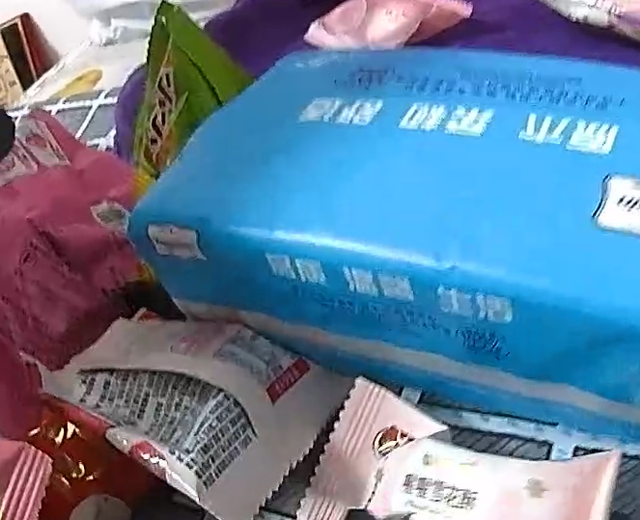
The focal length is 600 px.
<question>I'd like the distance from the camera to the surface at <539, 303>. (in metres)</question>
<answer>Depth: 0.099 m.</answer>
<question>Tell me the distance from the viewpoint to the surface at <51, 377>. (in metres)</question>
<answer>It's about 0.154 m away.</answer>
<question>Could you estimate how far the surface at <180, 82> is from the camera? (in metres)</question>
<answer>0.202 m, roughly.</answer>
<question>distance camera the surface at <414, 50>
(in metres)</question>
<answer>0.166 m, roughly.</answer>
<question>Give me the depth of the surface at <355, 287>. (in metres)</question>
<answer>The camera is 0.124 m from the surface at <355, 287>.</answer>
<question>How far does the camera sit from the surface at <465, 187>? (in metres)</question>
<answer>Depth: 0.118 m.</answer>
